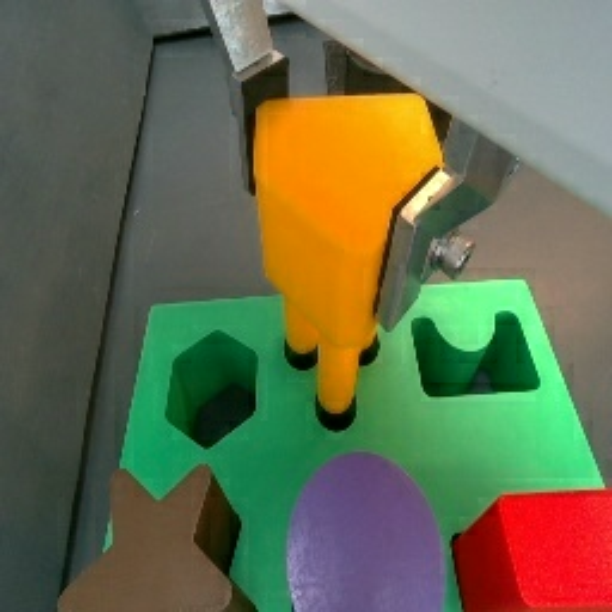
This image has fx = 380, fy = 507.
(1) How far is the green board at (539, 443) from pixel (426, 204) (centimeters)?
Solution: 13.3 cm.
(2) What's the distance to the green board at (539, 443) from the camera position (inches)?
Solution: 7.0 in.
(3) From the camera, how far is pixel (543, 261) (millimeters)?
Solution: 294 mm.
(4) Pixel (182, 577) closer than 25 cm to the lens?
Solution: Yes.
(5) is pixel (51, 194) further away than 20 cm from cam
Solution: Yes.
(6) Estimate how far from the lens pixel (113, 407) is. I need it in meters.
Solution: 0.255 m.
